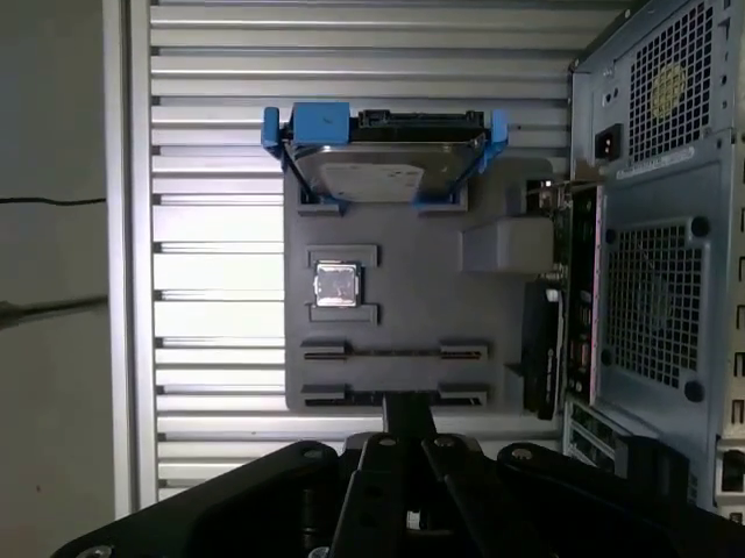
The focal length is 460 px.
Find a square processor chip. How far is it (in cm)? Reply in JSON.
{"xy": [338, 278], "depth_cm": 36.0}
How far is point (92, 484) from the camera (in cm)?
121.5
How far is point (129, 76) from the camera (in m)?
0.375
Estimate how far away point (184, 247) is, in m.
0.378
